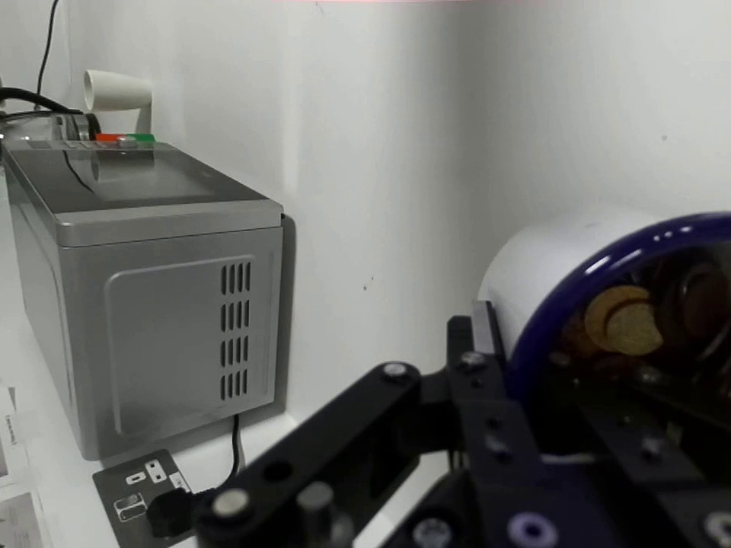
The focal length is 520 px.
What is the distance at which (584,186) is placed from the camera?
1.146 feet

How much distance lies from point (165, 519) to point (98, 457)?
11.6cm

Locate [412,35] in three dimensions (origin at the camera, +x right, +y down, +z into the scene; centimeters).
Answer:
(4.2, -21.0, 45.5)

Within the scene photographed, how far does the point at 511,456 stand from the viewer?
0.087 m

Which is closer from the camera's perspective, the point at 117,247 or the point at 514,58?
the point at 514,58

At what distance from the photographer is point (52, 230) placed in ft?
1.722

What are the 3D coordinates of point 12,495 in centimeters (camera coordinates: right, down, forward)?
(-38.5, 24.3, 58.9)

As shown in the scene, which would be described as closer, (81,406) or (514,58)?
(514,58)

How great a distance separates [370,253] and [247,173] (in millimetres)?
286

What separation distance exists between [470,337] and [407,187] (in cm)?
35.3

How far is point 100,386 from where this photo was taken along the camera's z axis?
58.1 cm

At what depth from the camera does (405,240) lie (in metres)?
0.499

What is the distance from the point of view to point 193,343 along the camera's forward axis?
62.4 cm

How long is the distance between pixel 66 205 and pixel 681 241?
0.582 m

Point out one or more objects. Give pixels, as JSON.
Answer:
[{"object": "white mug", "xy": [557, 255]}]

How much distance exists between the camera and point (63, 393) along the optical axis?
64.6cm

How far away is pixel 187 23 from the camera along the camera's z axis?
82.7 cm

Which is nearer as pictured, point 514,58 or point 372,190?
point 514,58
